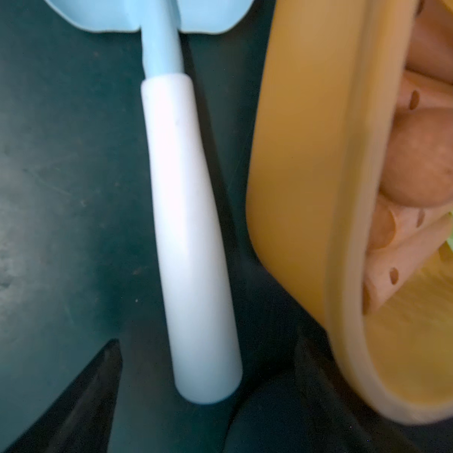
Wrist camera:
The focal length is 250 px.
approach-axis distance from the gripper tips to the shovel at pixel x=190, y=246	1.0 cm
Aim at the shovel at pixel x=190, y=246 image vertical direction	up
sideways alignment to the shovel at pixel x=190, y=246	1.0 cm left
